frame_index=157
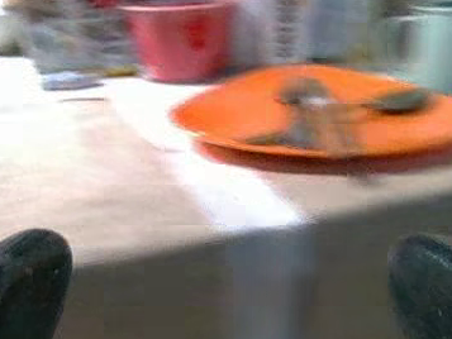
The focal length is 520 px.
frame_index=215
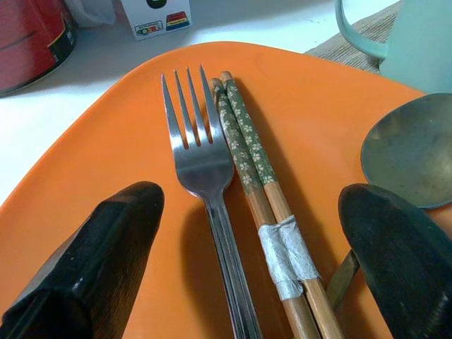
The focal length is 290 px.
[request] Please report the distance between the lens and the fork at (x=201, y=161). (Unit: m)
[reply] 0.124 meters.
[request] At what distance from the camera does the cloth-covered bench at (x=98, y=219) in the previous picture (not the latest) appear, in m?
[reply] 0.275 meters.
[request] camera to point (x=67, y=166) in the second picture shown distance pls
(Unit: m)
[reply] 0.131 meters.
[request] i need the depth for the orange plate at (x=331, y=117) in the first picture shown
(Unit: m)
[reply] 0.387 meters.
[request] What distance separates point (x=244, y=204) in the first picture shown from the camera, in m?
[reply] 0.291 meters.
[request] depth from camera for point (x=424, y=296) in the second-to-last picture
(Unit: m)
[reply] 0.088 meters.
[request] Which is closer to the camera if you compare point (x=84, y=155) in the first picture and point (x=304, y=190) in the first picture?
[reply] Point (x=304, y=190) in the first picture.
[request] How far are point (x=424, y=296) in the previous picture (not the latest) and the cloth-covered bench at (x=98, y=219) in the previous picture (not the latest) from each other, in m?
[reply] 0.215 meters.
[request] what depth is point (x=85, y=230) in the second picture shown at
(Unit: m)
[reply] 0.069 meters.
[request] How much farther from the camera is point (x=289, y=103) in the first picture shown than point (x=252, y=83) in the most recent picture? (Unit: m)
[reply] 0.301 meters.
